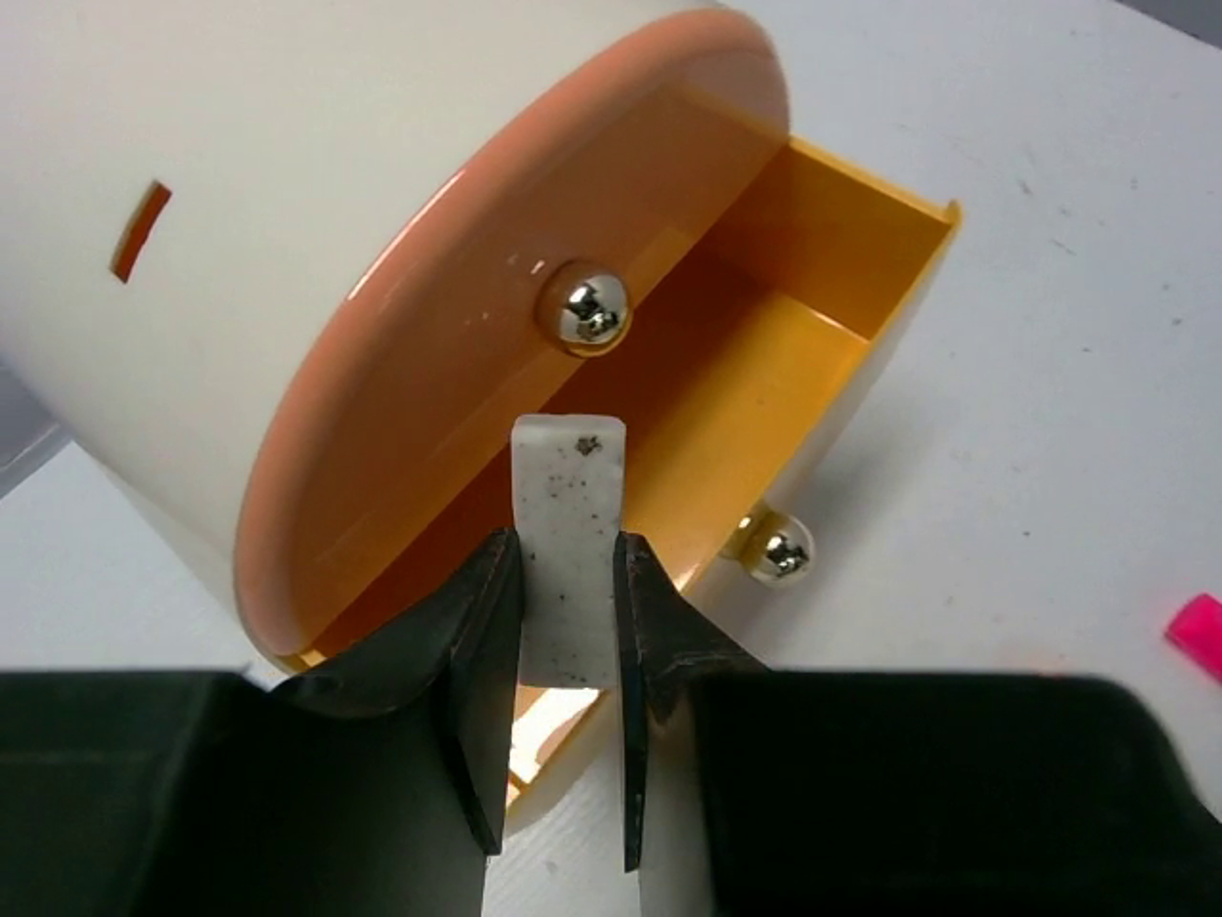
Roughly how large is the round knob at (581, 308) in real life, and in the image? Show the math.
Real size ≈ 2.1 cm
Opposite edges: (545, 290), (625, 330)
Size in the image = √((625 - 545)² + (330 - 290)²) = 89 px
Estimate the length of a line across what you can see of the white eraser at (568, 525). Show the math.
Real size ≈ 5.5 cm
Opposite edges: (568, 415), (568, 686)
Size in the image = 686 - 415 = 271 px
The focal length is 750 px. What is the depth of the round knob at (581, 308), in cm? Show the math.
Distance from the camera = focal length × real size / size in the image = 750 × 2.1 / 89 = 17.7 cm
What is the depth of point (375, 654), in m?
0.086
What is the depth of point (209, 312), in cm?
15.0
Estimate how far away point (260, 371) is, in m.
0.145
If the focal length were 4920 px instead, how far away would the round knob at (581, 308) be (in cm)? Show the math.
Distance from the camera = focal length × real size / size in the image = 4920 × 2.1 / 89 = 116.1 cm
